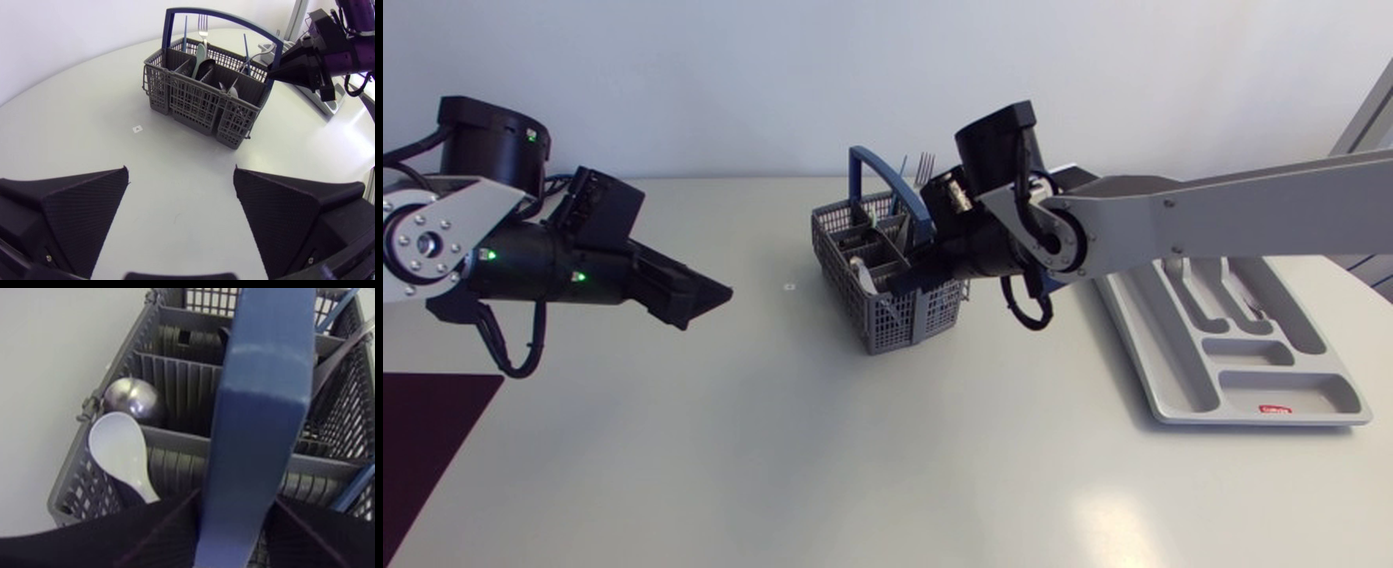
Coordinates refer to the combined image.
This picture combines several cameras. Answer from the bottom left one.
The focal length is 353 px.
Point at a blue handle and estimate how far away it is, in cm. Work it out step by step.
Pixel: (264, 330)
Opposite edges: (219, 380), (311, 400)
Span in pixels = √((311 − 219)² + (400 − 380)²) = 94 px
True span ≈ 1.7 cm
Depth = focal length × true span ÷ span in pixels = 353 × 1.7 ÷ 94 = 6.4 cm
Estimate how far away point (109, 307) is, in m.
0.406
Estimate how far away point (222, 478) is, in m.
0.078
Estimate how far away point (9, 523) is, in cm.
22.5
